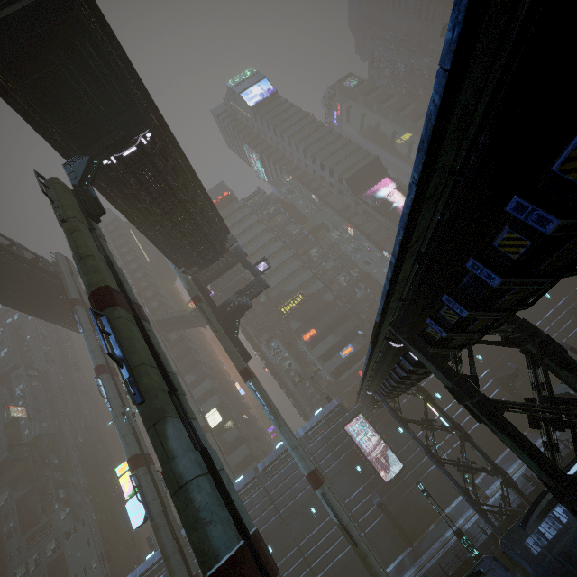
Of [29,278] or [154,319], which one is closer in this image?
[29,278]

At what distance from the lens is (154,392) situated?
330 inches

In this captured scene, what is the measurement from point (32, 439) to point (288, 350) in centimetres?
4728

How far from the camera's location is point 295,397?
166 feet

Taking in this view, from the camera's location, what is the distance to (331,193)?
66.5 m

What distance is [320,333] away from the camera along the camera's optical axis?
47594 millimetres

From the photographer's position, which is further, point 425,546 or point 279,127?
point 279,127

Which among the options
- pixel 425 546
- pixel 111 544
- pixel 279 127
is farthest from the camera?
pixel 279 127

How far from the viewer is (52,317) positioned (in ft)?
116

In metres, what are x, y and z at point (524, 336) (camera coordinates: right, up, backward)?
(6.91, -1.41, -8.46)

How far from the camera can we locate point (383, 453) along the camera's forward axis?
3052 cm

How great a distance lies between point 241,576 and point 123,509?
64.7 m

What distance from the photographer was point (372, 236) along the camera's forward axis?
195 ft

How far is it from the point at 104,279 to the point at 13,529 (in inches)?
2587

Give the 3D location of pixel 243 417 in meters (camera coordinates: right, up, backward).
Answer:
(-8.21, -23.80, -53.06)

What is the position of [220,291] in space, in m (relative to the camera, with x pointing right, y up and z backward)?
(-11.47, -0.53, -48.62)

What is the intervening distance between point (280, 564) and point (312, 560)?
312 centimetres

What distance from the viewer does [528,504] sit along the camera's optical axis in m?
16.9

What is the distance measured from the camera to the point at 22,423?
5141 cm

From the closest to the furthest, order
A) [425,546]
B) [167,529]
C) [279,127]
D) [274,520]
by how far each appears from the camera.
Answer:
[167,529] < [425,546] < [274,520] < [279,127]

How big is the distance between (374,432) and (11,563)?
2381 inches

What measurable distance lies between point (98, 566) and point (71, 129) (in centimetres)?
5892

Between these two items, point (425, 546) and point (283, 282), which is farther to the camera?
point (283, 282)
